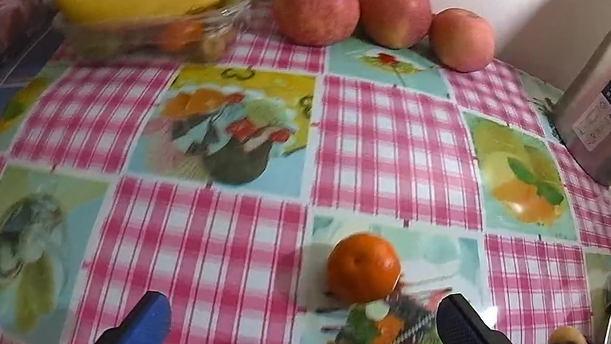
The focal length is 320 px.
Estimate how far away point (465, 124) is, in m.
0.248
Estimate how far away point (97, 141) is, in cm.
19.5
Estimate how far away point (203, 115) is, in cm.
21.6
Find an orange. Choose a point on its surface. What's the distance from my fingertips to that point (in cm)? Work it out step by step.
Where the fingertips would meet: at (300, 283), depth ≈ 13.1 cm
Orange: at (363, 266), depth ≈ 14.9 cm
Forward = object depth - fingertip depth = 14.9 - 13.1 = 1.8 cm
Right of the fingertips ≈ 3.0 cm
Down from the fingertips ≈ -0.3 cm
Total distance = sqrt(forward^2 + right^2 + down^2) = sqrt(1.8^2 + 3.0^2 + (-0.3)^2) = 3.5 cm
